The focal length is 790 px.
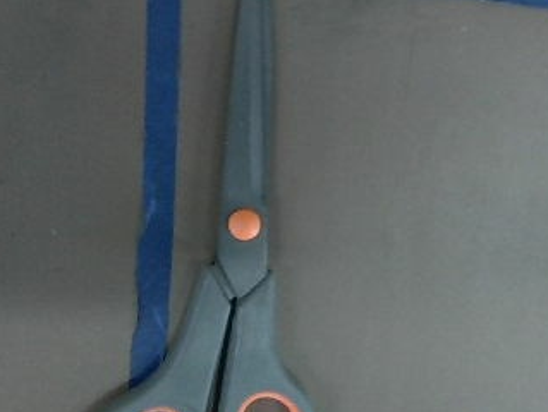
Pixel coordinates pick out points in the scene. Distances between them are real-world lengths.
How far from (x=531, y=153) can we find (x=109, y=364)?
154mm

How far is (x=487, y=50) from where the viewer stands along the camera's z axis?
0.832 feet

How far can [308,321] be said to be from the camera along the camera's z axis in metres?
0.261

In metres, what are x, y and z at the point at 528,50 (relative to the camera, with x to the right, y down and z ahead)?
(0.083, -0.051, 0.255)

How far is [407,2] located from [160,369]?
0.140m

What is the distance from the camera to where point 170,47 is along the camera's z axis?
9.53 inches

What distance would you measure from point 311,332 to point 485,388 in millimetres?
66

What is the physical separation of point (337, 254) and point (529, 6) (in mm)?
102

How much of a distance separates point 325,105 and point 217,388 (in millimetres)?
98

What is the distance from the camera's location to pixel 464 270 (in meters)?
0.264

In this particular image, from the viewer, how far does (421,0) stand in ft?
0.815

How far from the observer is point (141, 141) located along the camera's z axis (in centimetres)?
24.6

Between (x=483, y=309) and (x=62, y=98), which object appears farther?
(x=483, y=309)

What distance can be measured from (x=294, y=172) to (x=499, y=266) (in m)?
0.078

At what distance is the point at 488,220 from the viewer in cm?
26.3

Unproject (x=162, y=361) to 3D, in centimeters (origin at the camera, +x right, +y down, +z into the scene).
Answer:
(-3.6, 5.0, 25.7)

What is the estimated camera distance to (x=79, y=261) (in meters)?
0.249

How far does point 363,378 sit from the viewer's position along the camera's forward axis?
266 millimetres

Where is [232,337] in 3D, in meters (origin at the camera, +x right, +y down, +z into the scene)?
(-0.013, 0.042, 0.254)

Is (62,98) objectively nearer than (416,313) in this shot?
Yes
